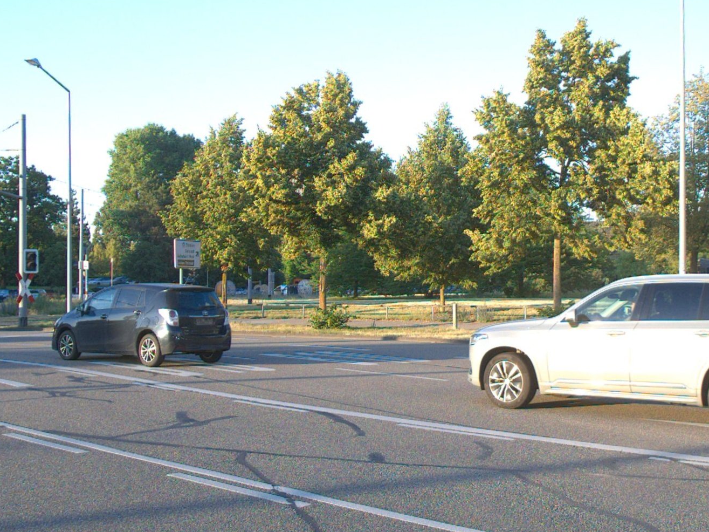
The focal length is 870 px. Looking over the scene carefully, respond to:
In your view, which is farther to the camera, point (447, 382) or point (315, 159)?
point (315, 159)

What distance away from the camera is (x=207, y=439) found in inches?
350

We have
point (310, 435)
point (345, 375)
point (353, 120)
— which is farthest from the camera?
point (353, 120)

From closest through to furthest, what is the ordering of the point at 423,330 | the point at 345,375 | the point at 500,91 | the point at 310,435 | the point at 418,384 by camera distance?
1. the point at 310,435
2. the point at 418,384
3. the point at 345,375
4. the point at 500,91
5. the point at 423,330

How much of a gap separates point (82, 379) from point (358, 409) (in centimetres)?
579

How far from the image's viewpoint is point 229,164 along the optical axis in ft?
145

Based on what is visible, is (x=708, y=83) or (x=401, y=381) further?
(x=708, y=83)

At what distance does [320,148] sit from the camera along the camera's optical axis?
3340 centimetres

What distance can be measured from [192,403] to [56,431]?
2525 mm

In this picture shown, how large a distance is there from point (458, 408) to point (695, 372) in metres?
3.05

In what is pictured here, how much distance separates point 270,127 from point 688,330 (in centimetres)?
2561

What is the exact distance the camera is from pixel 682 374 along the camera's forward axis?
399 inches

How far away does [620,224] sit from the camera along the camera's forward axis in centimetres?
2513

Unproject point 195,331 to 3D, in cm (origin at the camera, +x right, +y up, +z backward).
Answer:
(-308, -121, -1700)

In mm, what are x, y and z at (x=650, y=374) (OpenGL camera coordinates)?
(3576, -1243, -10374)

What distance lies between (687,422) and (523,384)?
2087 millimetres

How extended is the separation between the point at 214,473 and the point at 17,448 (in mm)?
2214

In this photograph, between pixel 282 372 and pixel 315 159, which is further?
pixel 315 159

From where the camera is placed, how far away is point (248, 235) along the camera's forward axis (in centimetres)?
4696

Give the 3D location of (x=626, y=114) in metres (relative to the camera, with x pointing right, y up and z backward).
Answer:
(7.90, 4.19, -25.05)

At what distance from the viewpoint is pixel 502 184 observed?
26.6 m

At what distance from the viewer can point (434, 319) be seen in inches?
1491

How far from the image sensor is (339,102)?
33.2 metres
